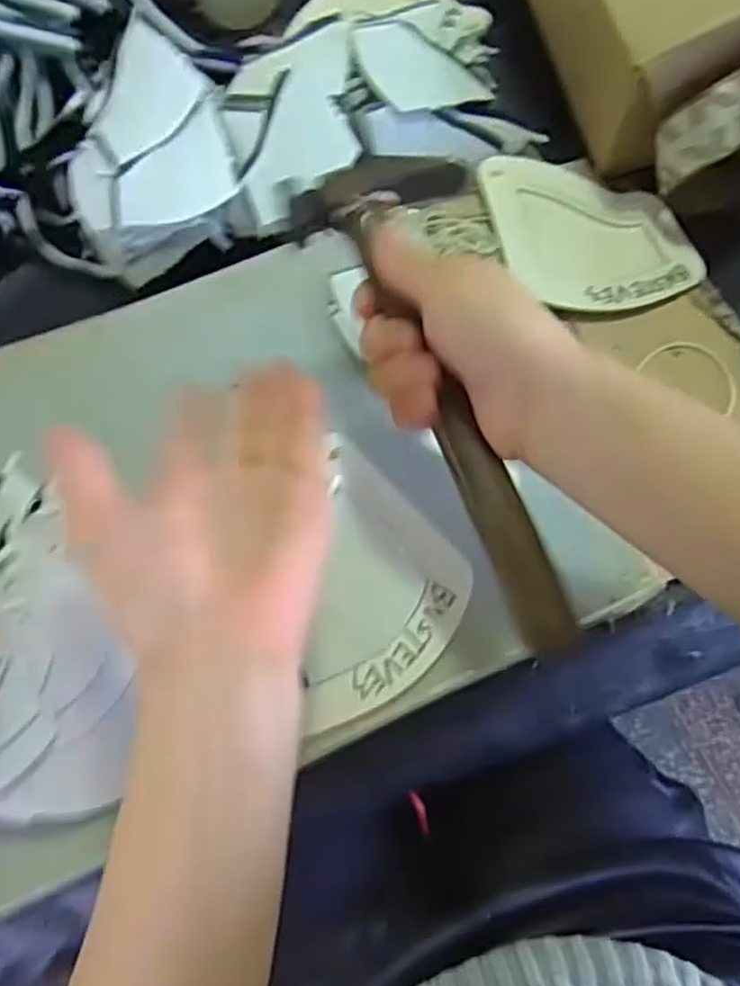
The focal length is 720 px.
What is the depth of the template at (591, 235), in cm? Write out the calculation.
Edge pixels: (480, 194), (706, 269)
True span across the view ≈ 15.3 cm
Apparent span = √((706 − 480)² + (269 − 194)²) = 238 px
Depth = focal length × true span / apparent span = 720 × 15.3 / 238 = 46.3 cm
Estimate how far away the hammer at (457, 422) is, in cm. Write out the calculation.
Edge pixels: (412, 156), (536, 657)
True span across the view ≈ 22.3 cm
Apparent span = √((536 − 412)² + (657 − 156)²) = 516 px
Depth = focal length × true span / apparent span = 720 × 22.3 / 516 = 31.1 cm
